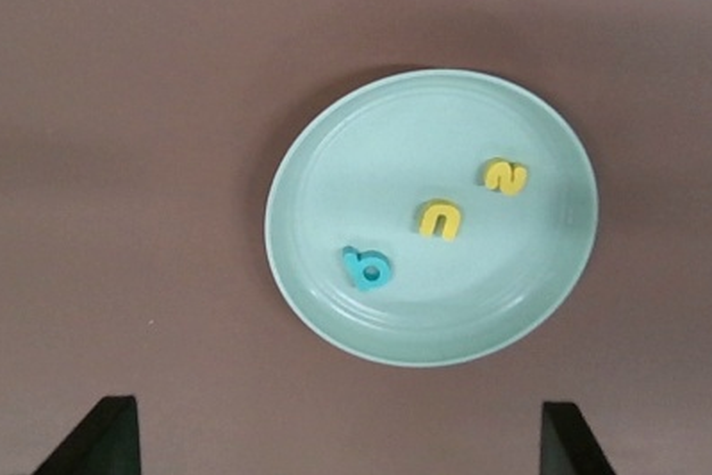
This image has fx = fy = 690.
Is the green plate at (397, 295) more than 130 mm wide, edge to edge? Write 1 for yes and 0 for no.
1
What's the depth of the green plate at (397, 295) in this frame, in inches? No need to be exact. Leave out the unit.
18
